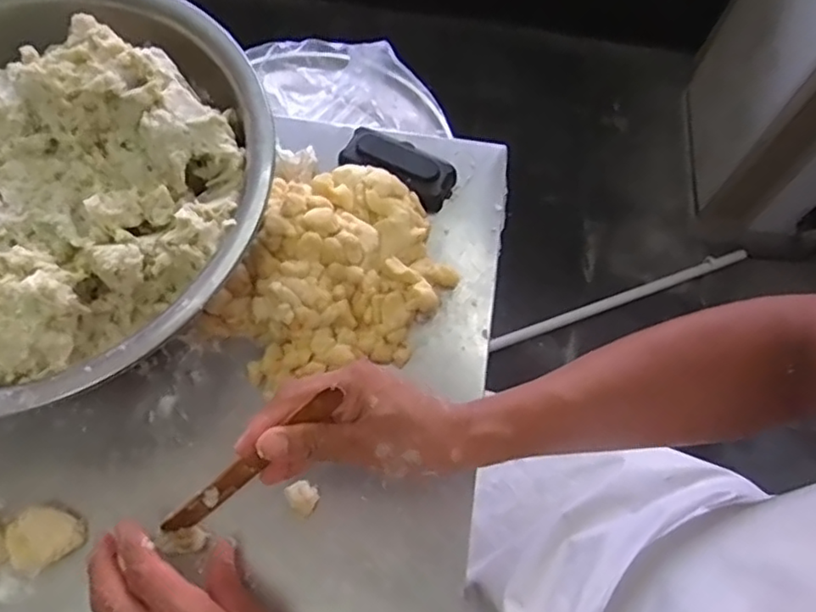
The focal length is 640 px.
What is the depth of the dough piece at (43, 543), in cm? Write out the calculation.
Edges: (0, 537), (86, 537)
True span ≈ 6.5 cm
Apparent span = 86 − 0 = 86 px
Depth = focal length × true span ÷ apparent span = 640 × 6.5 ÷ 86 = 48.4 cm
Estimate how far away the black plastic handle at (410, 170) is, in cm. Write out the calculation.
Edges: (350, 140), (451, 194)
True span ≈ 10.8 cm
Apparent span = √((451 − 350)² + (194 − 140)²) = 115 px
Depth = focal length × true span ÷ apparent span = 640 × 10.8 ÷ 115 = 60.1 cm
